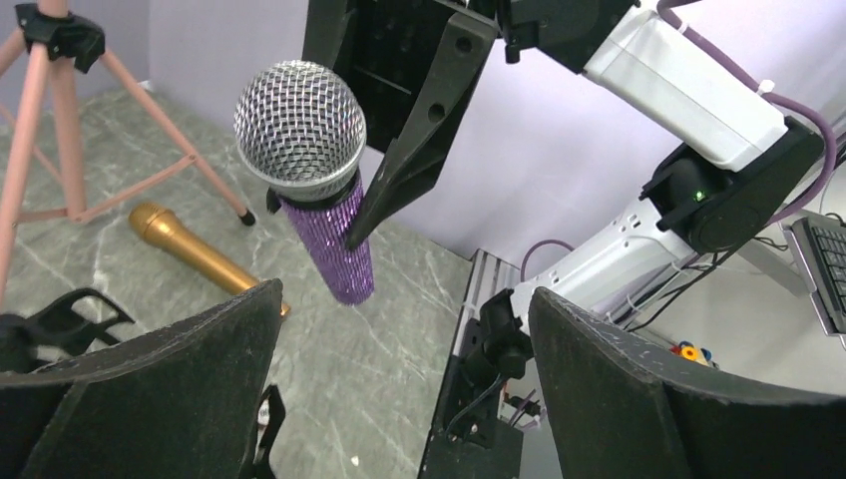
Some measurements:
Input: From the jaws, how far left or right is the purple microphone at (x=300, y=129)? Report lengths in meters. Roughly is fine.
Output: 0.04 meters left
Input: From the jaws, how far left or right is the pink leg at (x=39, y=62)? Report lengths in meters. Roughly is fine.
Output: 0.31 meters left
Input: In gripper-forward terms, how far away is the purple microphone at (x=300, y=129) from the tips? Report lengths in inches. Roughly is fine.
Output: 2 inches
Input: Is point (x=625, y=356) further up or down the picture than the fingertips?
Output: down
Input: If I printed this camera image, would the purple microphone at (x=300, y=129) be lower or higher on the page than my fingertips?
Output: higher
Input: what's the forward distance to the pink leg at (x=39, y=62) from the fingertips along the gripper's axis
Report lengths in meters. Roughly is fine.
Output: 0.25 meters
